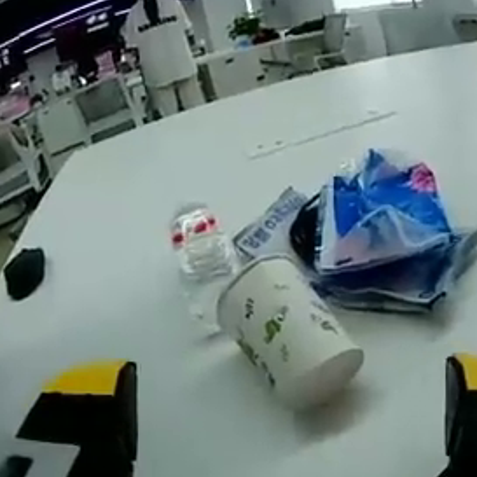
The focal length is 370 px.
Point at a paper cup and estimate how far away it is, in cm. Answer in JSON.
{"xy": [289, 334], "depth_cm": 19.5}
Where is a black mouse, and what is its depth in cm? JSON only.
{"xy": [25, 269], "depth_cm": 38.5}
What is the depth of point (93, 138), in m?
2.49
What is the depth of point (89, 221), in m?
0.53
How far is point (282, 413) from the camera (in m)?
0.21
